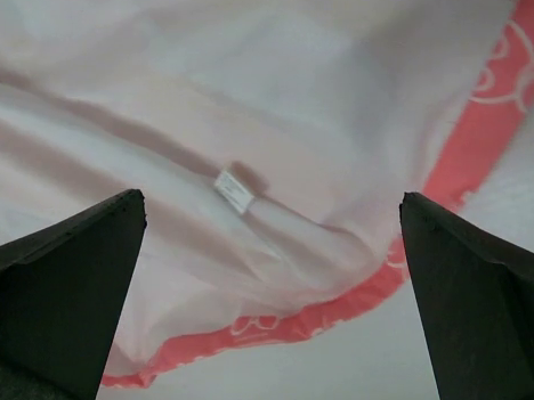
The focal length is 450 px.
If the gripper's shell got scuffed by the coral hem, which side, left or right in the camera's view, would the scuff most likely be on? right
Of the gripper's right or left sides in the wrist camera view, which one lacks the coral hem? left
